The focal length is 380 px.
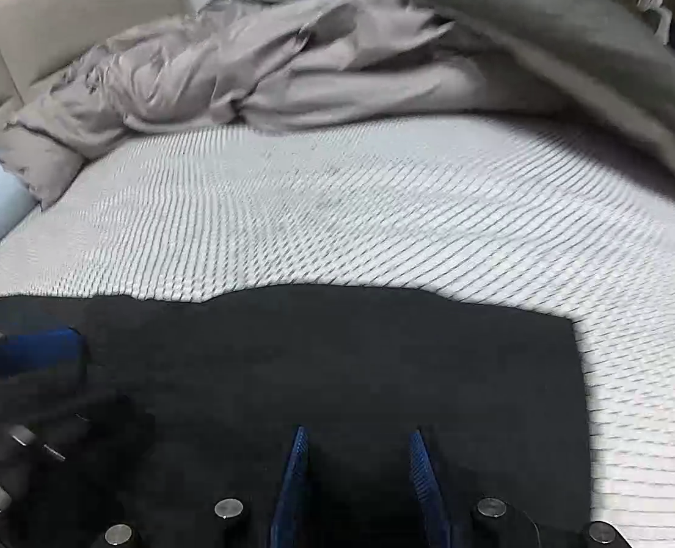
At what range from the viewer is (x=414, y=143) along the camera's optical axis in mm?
435

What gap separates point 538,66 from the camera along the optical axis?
0.336 meters

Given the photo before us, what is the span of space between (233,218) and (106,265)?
153 millimetres

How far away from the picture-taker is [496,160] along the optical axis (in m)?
0.392

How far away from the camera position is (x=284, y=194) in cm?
38.8

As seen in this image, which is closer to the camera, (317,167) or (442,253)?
(442,253)

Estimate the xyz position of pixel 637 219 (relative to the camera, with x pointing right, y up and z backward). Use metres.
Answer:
(0.303, 0.073, -0.294)

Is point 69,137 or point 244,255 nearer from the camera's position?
point 244,255

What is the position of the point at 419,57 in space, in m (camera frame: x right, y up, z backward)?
(0.106, 0.306, -0.449)

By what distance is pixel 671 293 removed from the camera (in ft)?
0.721

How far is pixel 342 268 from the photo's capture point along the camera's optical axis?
29.1 centimetres

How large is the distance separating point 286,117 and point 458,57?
25.3cm

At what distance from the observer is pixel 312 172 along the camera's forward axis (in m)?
0.414

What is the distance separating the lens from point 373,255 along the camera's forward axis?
295 millimetres

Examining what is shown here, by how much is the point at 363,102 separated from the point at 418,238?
26.7 cm

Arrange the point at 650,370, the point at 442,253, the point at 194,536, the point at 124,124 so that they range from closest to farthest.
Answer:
the point at 194,536 < the point at 650,370 < the point at 442,253 < the point at 124,124

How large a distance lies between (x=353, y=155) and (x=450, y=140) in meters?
0.122

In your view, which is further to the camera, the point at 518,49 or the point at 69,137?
the point at 69,137

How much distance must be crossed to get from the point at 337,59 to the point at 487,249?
0.351 m

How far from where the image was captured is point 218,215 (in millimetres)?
381

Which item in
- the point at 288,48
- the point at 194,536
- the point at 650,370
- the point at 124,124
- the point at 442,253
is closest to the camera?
the point at 194,536

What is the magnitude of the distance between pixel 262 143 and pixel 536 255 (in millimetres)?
389

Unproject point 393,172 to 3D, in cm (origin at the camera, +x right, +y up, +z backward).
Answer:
(5.8, 11.0, -38.8)
